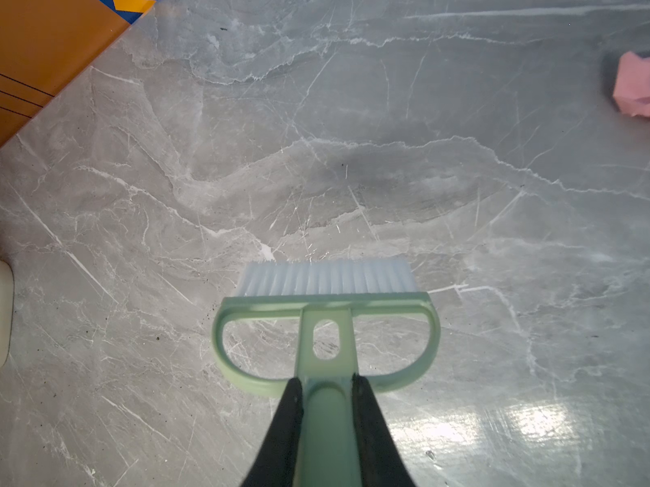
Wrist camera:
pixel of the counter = column 411, row 169
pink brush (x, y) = no pink brush visible
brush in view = true
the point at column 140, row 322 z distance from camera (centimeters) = 33.4
